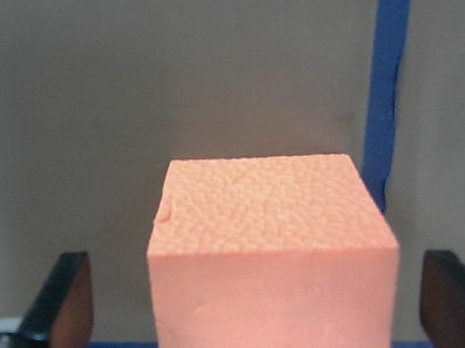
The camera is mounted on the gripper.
Q: In the image from the wrist camera, what shift lines the gripper up on the orange block (cm)? Tell me briefly.
A: 0.3 centimeters to the right and 1.6 centimeters up, roughly.
